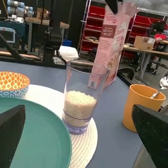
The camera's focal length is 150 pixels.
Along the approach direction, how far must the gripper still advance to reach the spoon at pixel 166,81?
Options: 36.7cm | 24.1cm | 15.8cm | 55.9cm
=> 24.1cm
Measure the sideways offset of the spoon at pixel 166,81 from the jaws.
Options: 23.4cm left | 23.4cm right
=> 23.4cm right
